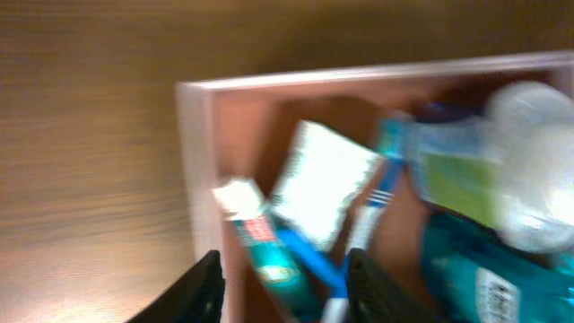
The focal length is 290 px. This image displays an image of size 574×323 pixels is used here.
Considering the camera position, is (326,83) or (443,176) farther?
(326,83)

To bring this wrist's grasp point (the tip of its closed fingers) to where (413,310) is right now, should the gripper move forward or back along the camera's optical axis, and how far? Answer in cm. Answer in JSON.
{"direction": "back", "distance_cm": 3.7}

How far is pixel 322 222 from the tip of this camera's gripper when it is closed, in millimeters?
112

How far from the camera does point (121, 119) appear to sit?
8.79 inches

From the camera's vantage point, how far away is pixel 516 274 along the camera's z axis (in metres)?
0.155

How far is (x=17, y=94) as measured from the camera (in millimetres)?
218

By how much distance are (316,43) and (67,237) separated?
24.8 centimetres

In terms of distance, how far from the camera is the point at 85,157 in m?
0.224

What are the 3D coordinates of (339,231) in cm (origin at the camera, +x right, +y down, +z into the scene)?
(4.2, 5.6, 23.8)

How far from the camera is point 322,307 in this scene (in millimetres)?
213

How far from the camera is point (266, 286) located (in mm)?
240

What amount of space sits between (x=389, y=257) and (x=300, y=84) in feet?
0.525

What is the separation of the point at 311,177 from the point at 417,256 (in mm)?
125

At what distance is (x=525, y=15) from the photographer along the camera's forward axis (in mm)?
232

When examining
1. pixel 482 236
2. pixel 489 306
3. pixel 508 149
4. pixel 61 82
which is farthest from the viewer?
pixel 61 82

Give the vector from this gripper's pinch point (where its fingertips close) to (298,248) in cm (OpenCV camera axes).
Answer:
(0.8, 2.6, 10.7)

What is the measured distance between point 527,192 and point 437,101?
120 millimetres

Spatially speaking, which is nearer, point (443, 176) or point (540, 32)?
point (443, 176)

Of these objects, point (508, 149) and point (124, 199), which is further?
point (124, 199)

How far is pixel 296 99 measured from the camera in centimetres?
22.7

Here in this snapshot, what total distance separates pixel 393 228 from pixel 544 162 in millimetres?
135

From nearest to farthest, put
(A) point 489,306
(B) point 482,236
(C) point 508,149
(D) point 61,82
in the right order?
1. (C) point 508,149
2. (A) point 489,306
3. (B) point 482,236
4. (D) point 61,82

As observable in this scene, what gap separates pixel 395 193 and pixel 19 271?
1.009ft

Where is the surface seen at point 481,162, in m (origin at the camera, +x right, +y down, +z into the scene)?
(0.097, 0.000, 0.145)

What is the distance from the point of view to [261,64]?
22.5 cm

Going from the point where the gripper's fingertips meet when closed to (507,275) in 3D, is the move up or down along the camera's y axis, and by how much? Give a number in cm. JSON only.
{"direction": "down", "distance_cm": 2.9}

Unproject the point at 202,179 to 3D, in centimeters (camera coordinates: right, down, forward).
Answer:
(-6.8, 1.4, 23.0)
